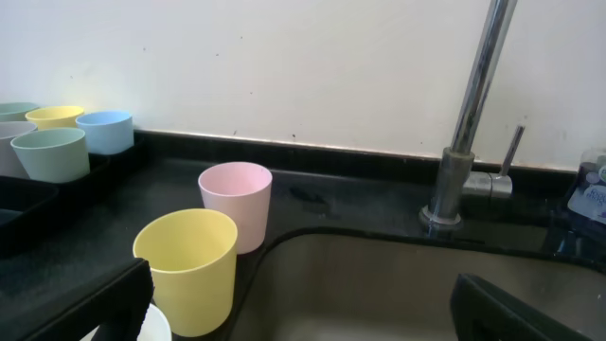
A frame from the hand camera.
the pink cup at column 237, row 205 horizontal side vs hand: Left
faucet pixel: column 470, row 123
